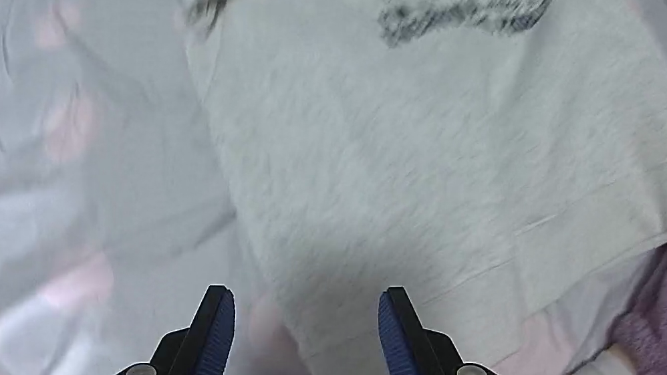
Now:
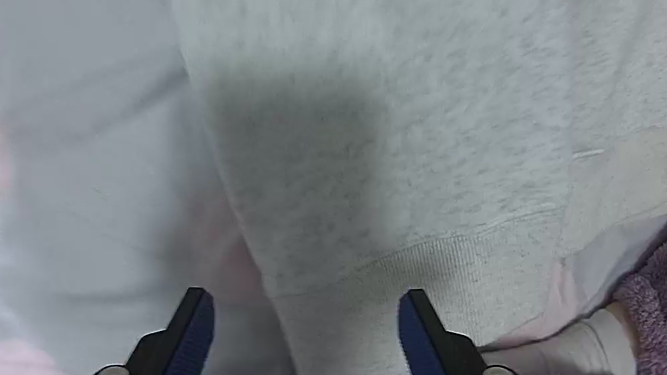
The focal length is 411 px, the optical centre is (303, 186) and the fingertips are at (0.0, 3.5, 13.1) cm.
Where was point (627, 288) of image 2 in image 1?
[621, 326]
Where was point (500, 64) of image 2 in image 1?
[442, 172]
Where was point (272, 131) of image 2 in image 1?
[295, 244]
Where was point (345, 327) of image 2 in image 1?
[360, 374]
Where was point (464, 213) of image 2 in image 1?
[433, 280]
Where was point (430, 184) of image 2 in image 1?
[409, 265]
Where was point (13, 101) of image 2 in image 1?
[109, 234]
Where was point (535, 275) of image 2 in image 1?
[502, 317]
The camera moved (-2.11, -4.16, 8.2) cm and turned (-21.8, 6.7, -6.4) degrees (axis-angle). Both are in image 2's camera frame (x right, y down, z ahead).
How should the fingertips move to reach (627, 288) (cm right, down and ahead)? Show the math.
In image 1: (621, 326)
Lens distortion: too large to triangulate
Depth by eye ≈ 21.7 cm
Right of the camera ≈ 23.0 cm
Down from the camera ≈ 7.2 cm
From the fingertips = (right, down, depth) - fingertips = (23.0, 7.2, 21.7) - (0.0, 3.5, 13.1) = (23.0, 3.7, 8.6) cm
If I closed now, would that point be between the fingertips? no
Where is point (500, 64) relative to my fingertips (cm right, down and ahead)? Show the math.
In image 1: (442, 172)
Lens distortion: too large to triangulate
Depth by eye ≈ 18.8 cm
Right of the camera ≈ 10.2 cm
Down from the camera ≈ -6.3 cm
From the fingertips = (right, down, depth) - fingertips = (10.2, -6.3, 18.8) - (0.0, 3.5, 13.1) = (10.2, -9.8, 5.7) cm
If I closed now, would that point be between the fingertips? no
